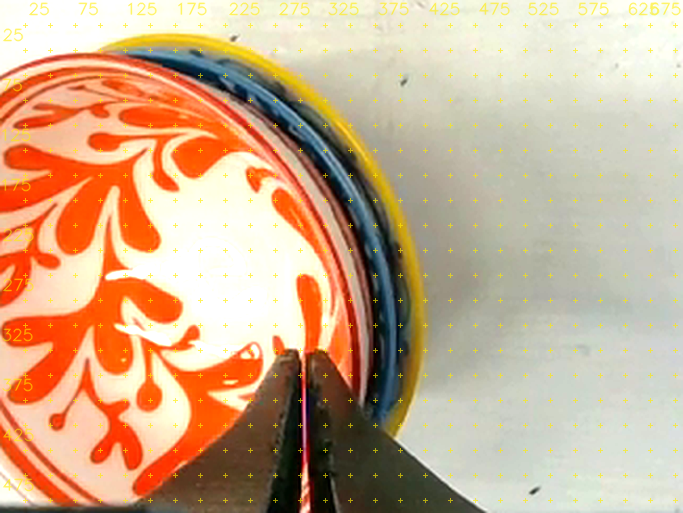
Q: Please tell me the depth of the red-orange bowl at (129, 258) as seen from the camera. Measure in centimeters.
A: About 21.5 cm
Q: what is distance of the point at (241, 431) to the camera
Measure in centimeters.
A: About 10.5 cm
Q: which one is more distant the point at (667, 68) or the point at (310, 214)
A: The point at (667, 68)
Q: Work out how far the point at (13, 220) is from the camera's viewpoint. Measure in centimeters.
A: About 19.9 cm
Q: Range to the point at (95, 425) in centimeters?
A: About 21.0 cm
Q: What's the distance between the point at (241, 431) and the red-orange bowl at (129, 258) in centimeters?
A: About 12.0 cm
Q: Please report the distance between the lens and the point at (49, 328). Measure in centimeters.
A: About 21.1 cm
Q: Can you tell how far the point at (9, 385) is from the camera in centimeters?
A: About 20.3 cm
